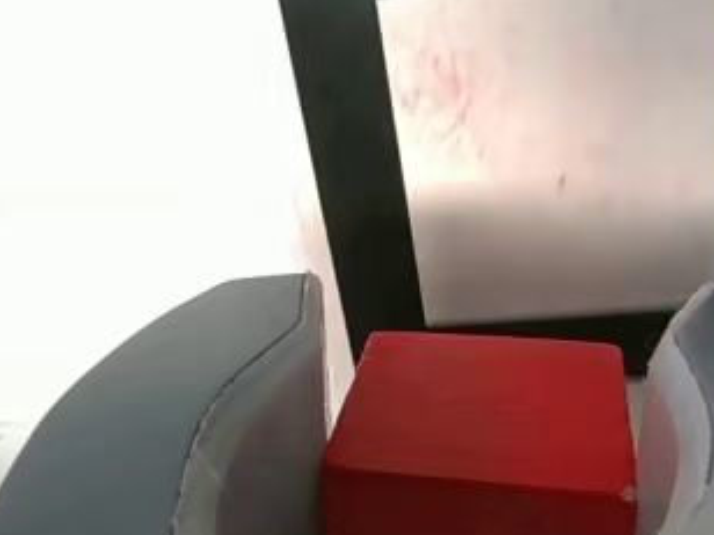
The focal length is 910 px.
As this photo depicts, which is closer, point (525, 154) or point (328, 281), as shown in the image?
point (525, 154)

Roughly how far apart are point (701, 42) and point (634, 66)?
1.2 centimetres

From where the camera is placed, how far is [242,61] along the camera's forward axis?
0.181 m

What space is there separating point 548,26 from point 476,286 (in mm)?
55

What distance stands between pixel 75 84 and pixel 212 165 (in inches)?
1.27

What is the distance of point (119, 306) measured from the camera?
0.699ft

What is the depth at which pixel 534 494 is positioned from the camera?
4.38 inches

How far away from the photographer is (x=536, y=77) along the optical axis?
0.174 m

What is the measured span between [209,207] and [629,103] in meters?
0.087

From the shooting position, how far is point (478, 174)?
0.185 m

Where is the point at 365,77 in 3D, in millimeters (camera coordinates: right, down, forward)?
(1, -36, 179)

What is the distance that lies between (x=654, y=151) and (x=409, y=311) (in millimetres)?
60

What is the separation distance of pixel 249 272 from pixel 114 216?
32 millimetres

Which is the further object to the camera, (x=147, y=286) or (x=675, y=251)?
(x=147, y=286)

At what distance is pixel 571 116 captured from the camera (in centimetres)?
17.7

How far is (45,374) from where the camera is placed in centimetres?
22.6

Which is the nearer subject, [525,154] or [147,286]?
[525,154]

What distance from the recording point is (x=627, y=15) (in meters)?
0.167

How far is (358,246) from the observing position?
0.196m

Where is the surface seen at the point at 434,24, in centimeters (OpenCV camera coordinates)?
(1.4, -4.4, 17.3)

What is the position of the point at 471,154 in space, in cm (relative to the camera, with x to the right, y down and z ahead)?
(2.2, -2.2, 18.3)
